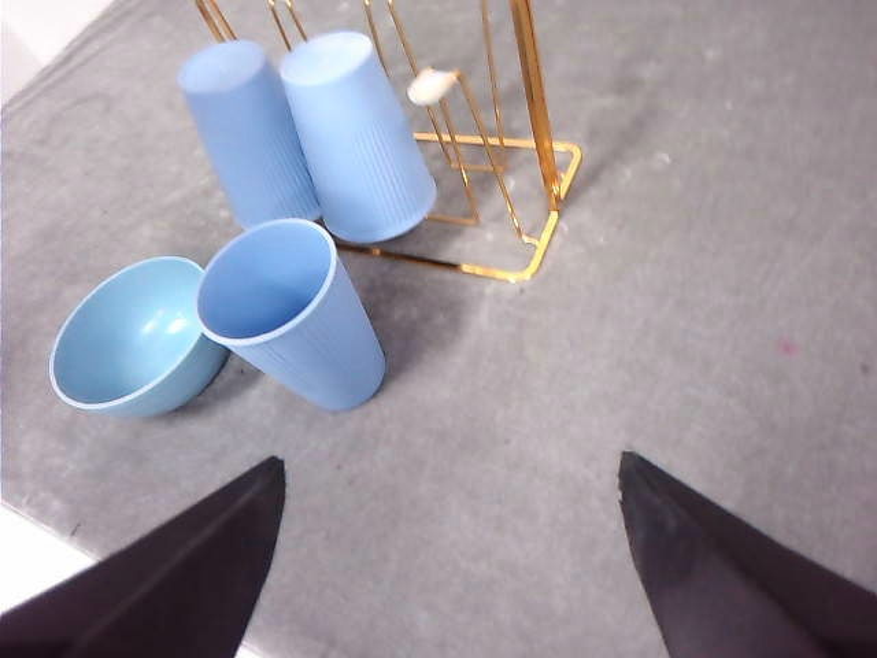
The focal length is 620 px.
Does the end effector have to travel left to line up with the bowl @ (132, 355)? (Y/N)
Y

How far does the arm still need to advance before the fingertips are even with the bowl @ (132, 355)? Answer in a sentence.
Counting only the direction the gripper points, the bowl @ (132, 355) is ahead of the jaw tips by 12.4 inches.

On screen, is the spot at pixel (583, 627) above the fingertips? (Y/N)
N.

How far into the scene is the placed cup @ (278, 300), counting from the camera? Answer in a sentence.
Relative to the camera, the placed cup @ (278, 300) sits at a depth of 15.1 inches.

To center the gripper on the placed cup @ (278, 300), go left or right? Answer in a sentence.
Relative to the end effector, the placed cup @ (278, 300) falls on the left.

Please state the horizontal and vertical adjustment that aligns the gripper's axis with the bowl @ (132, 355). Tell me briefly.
Go 9.2 inches to the left and 4.5 inches down.

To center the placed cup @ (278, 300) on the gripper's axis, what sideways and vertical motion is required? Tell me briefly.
Go 4.2 inches to the left and 2.0 inches down.

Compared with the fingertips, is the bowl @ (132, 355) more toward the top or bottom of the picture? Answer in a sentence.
The bowl @ (132, 355) is closer to the top edge than the fingertips.

